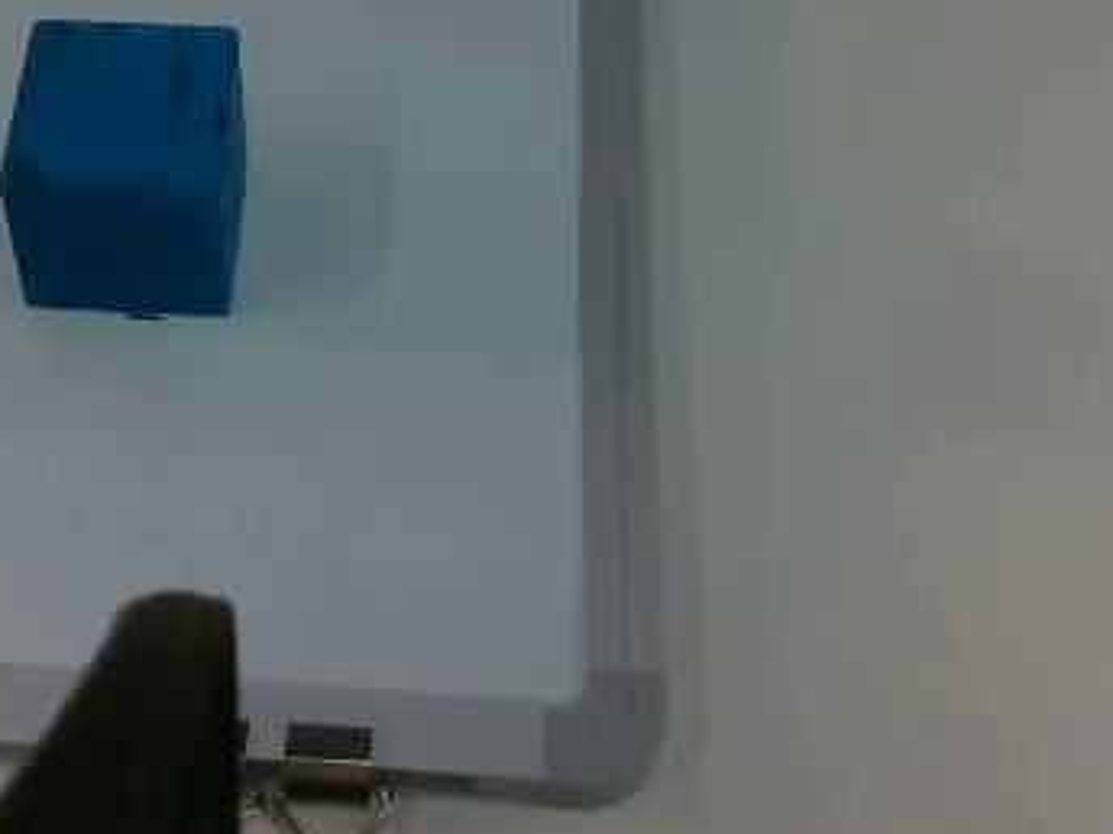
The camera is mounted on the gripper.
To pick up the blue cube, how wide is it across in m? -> 0.055 m
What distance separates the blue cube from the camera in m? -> 0.441 m
